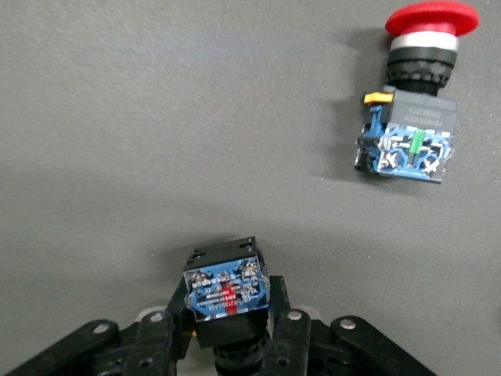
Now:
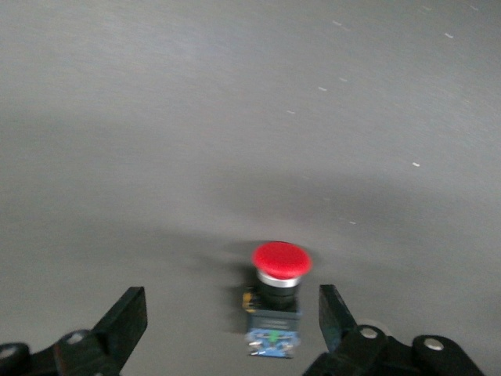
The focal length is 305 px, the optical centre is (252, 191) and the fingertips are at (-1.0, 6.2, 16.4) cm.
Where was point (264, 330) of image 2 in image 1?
[406, 128]
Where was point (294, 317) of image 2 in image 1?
[449, 108]
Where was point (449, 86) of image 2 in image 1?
out of view
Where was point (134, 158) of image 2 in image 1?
out of view
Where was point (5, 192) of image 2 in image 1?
out of view
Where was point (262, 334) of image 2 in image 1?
[400, 139]
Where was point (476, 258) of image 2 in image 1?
out of view
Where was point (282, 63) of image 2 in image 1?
out of view
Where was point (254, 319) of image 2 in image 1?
[393, 107]
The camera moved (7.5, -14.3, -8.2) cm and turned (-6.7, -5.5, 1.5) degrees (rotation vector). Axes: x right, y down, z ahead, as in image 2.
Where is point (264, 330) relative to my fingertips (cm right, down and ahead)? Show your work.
In image 1: (406, 128)
Lens distortion: small
With the camera's turn undone = (406, 128) rotated by (6.7, 5.5, -1.5) degrees = (448, 80)
Disparity in y = 80 − 330 = -250 px
Pixels from centre = 80 − 191 = -111 px
Depth = (focal length × move down − pixels from centre × move ahead) ÷ disparity = (305 × (-14.3) − (-111) × (-8.2)) ÷ (-250) = (-4361.5 − 910.2) ÷ (-250) = -5271.7 ÷ (-250) = 21.1 cm
Right of the camera = (x − centre x) × depth ÷ focal length = (264 − 252) × 21.1 ÷ 305 = 0.8 cm
Down from the camera = (y − centre y) × depth ÷ focal length = (330 − 191) × 21.1 ÷ 305 = 9.6 cm
Offset = (right, down, depth) − fingertips = (0.8, 9.6, 21.1) − (-1.0, 6.2, 16.4) = (1.8, 3.4, 4.7) cm
Between the fingers? no
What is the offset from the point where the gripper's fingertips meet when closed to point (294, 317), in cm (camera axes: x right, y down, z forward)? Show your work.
In image 1: (449, 108)
Lens distortion: small
With the camera's turn undone = (449, 108) rotated by (6.7, 5.5, -1.5) degrees = (500, 54)
Disparity in y = 54 − 317 = -263 px
Pixels from centre = 54 − 191 = -137 px
Depth = (focal length × move down − pixels from centre × move ahead) ÷ disparity = (305 × (-14.3) − (-137) × (-8.2)) ÷ (-263) = (-4361.5 − 1123.4) ÷ (-263) = -5484.9 ÷ (-263) = 20.9 cm
Right of the camera = (x − centre x) × depth ÷ focal length = (294 − 252) × 20.9 ÷ 305 = 2.9 cm
Down from the camera = (y − centre y) × depth ÷ focal length = (317 − 191) × 20.9 ÷ 305 = 8.6 cm
Offset = (right, down, depth) − fingertips = (2.9, 8.6, 20.9) − (-1.0, 6.2, 16.4) = (3.9, 2.4, 4.5) cm
Between the fingers? no
